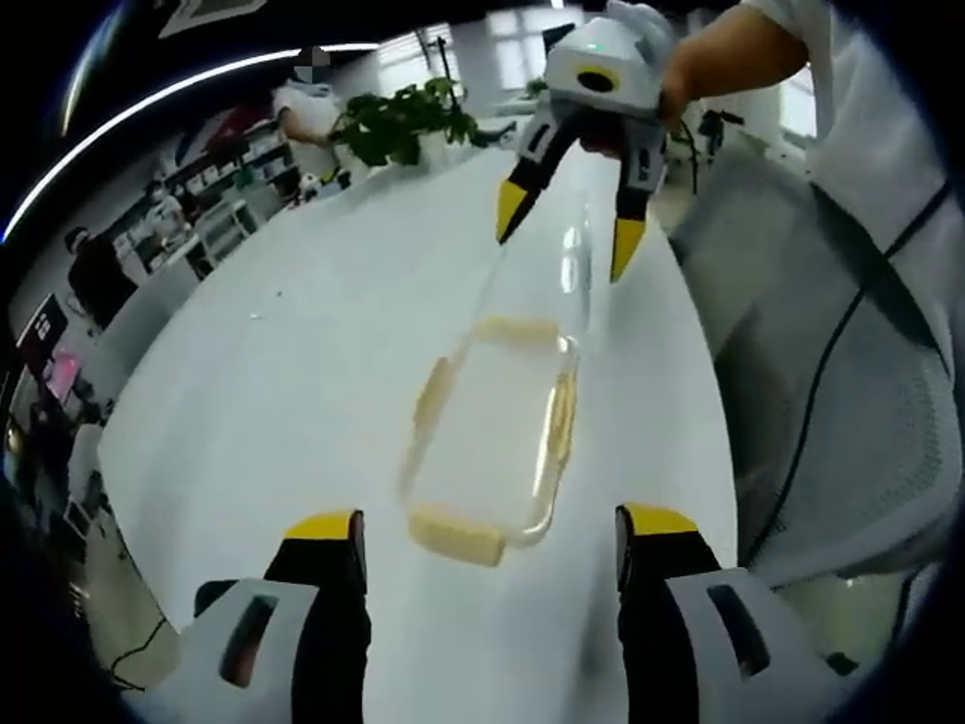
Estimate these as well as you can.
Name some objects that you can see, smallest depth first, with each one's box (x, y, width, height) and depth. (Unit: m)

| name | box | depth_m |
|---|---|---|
| clear plastic container | [400, 234, 190, 332] | 0.219 |
| green potted plant | [332, 77, 144, 90] | 0.611 |

